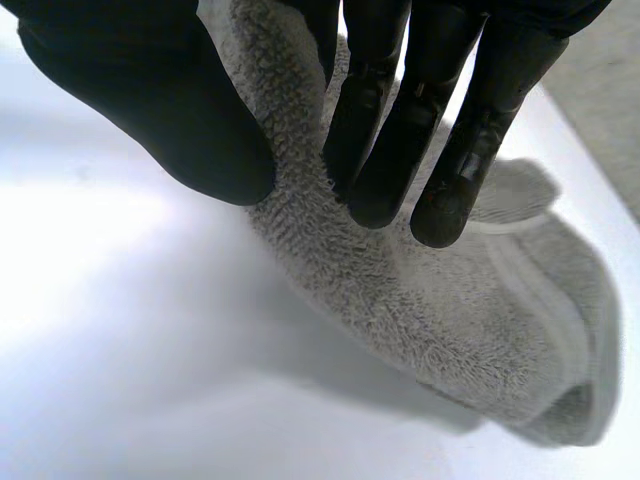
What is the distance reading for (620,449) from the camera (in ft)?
1.105

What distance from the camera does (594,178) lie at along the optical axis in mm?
614

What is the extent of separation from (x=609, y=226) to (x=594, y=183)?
8.8 centimetres

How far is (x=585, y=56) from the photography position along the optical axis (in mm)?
659

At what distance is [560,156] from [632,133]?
0.117m

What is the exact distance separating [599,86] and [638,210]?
0.701 feet

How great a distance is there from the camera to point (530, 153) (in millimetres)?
564

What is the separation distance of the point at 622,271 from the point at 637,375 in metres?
0.154

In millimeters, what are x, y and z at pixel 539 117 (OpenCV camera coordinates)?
(368, -197, 645)

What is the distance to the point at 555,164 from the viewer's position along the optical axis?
0.582 m

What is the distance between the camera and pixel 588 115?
655 mm

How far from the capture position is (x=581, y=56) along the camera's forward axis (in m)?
0.665

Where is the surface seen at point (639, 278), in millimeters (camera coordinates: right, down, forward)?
(426, 55, 514)

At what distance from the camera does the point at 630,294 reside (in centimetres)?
48.4

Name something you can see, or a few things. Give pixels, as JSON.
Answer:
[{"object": "towel", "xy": [400, 301]}]
